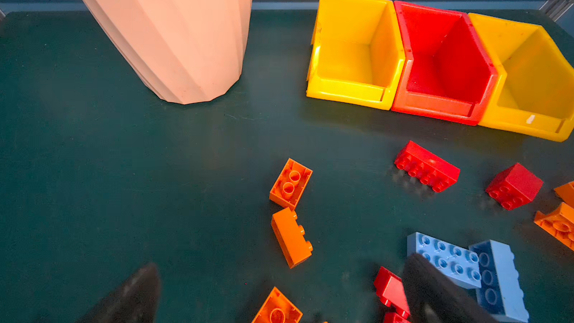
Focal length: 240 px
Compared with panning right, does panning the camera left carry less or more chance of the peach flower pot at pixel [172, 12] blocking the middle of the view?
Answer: More
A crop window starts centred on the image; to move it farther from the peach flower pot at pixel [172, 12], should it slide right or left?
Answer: Right
